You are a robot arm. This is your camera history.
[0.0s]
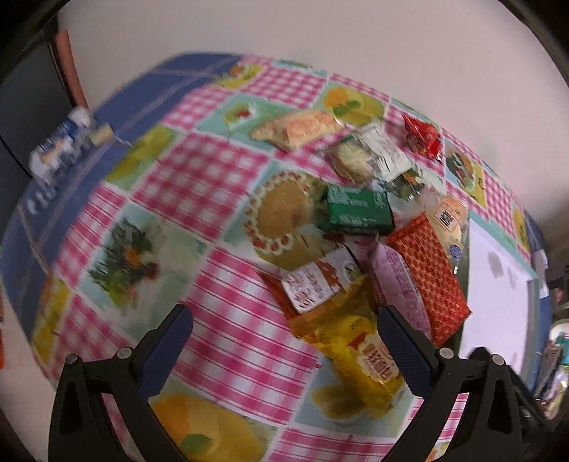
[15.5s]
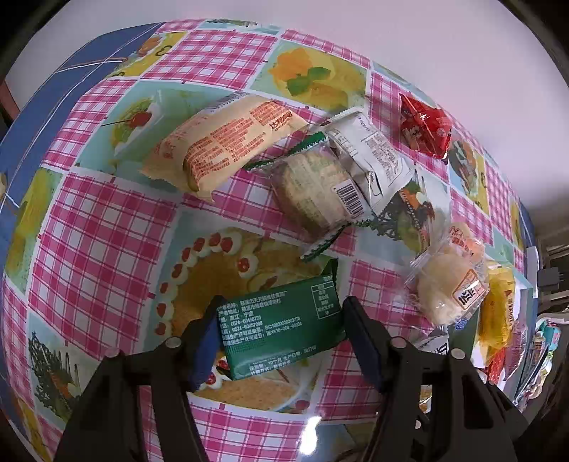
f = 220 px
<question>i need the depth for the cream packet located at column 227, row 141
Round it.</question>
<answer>11 cm</answer>
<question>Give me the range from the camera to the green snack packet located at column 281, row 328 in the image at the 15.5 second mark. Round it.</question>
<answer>10 cm</answer>
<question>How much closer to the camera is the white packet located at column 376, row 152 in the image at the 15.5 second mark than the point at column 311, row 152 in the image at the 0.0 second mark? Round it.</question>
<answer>10 cm</answer>
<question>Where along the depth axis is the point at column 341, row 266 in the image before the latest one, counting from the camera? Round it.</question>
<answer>17 cm</answer>
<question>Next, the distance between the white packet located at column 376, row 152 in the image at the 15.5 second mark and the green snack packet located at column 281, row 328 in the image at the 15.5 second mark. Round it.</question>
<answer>15 cm</answer>
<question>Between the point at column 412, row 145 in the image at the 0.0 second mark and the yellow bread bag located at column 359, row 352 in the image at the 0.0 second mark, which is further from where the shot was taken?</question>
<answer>The point at column 412, row 145 in the image at the 0.0 second mark</answer>
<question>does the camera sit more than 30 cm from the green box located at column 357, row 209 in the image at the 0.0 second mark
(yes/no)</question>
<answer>No</answer>
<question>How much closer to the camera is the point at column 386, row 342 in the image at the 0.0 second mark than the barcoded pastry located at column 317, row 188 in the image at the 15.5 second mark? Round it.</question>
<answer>4 cm</answer>
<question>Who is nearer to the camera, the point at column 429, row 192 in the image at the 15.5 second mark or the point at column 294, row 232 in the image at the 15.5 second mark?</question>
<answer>The point at column 294, row 232 in the image at the 15.5 second mark</answer>
